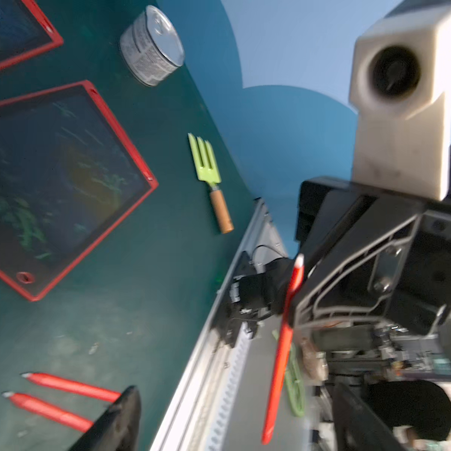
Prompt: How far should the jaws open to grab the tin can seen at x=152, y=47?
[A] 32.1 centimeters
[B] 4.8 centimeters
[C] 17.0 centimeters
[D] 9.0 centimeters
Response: D

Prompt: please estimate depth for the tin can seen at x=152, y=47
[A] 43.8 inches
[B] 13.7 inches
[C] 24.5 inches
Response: B

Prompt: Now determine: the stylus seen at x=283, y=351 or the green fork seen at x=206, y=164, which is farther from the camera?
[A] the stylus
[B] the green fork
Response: B

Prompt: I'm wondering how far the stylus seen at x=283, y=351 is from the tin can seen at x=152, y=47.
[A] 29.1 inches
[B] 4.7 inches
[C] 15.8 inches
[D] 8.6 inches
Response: C

